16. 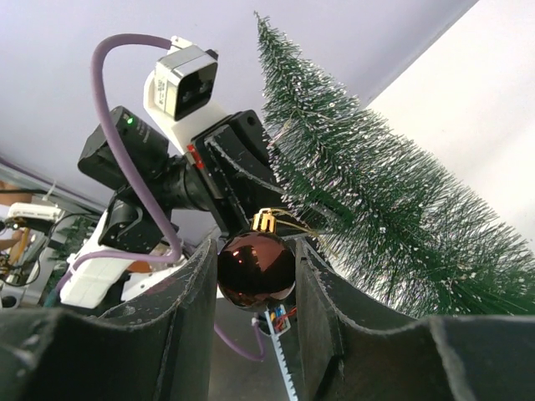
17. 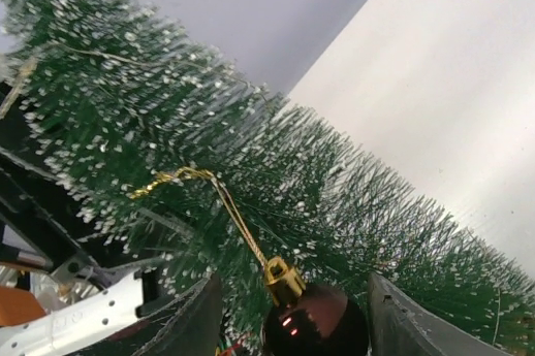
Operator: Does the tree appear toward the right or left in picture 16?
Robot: Right.
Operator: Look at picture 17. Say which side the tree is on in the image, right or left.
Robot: Left.
